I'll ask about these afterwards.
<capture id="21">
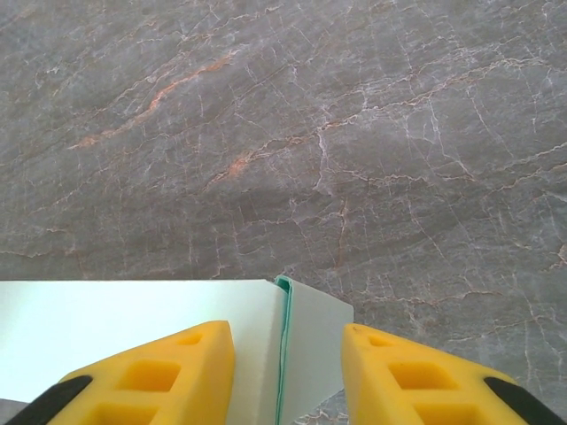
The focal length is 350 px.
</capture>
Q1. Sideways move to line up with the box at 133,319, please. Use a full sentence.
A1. In the left-right direction, the box at 133,319 is displaced from the claw by 5 centimetres to the left.

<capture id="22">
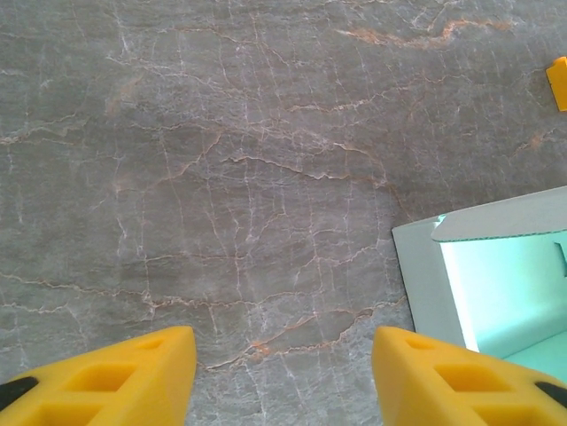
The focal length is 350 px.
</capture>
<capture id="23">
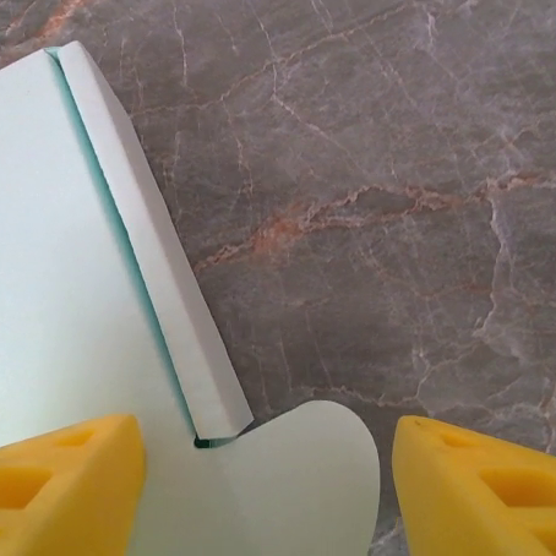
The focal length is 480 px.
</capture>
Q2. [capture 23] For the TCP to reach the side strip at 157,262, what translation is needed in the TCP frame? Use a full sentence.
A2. The move that takes the tool tip to the side strip at 157,262, in its own frame, is 3 centimetres to the left, 2 centimetres up and 3 centimetres forward.

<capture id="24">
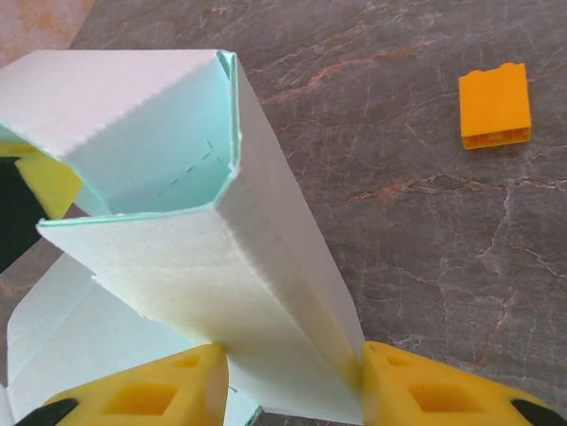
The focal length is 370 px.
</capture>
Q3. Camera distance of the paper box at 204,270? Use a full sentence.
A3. Measured from the camera, the paper box at 204,270 is 6 centimetres away.

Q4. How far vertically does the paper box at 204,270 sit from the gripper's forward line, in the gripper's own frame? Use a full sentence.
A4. Looking through the wrist camera, the vertical separation between the gripper's forward line and the paper box at 204,270 is 4 centimetres up.

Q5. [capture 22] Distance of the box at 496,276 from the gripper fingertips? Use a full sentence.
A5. The gap between the jaw tips and the box at 496,276 is about 21 centimetres.

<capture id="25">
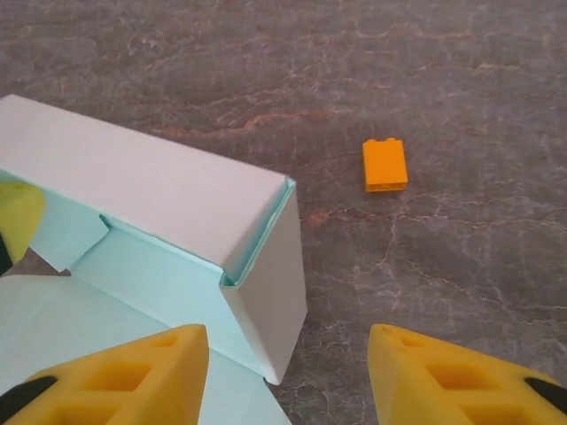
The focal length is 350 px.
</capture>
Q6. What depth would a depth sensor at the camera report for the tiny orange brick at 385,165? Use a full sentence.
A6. The camera sees the tiny orange brick at 385,165 at a depth of 28 centimetres.

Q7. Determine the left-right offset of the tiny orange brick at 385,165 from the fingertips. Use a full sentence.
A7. The left/right gap between the gripper fingers and the tiny orange brick at 385,165 measures 8 centimetres to the right.

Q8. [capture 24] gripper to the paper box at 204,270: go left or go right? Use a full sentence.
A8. The paper box at 204,270 lies to the gripper's left.

